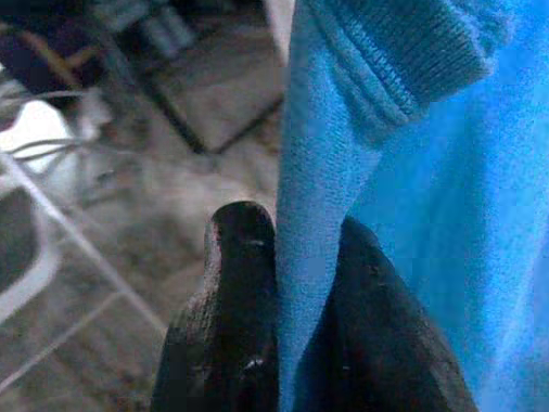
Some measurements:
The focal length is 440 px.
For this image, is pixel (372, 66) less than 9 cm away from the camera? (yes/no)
yes
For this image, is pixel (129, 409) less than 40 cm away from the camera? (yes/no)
no
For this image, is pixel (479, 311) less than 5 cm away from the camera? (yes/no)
no
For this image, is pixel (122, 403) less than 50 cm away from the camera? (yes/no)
no
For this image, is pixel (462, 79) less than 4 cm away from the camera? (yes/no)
no
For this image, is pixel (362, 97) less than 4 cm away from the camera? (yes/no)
no
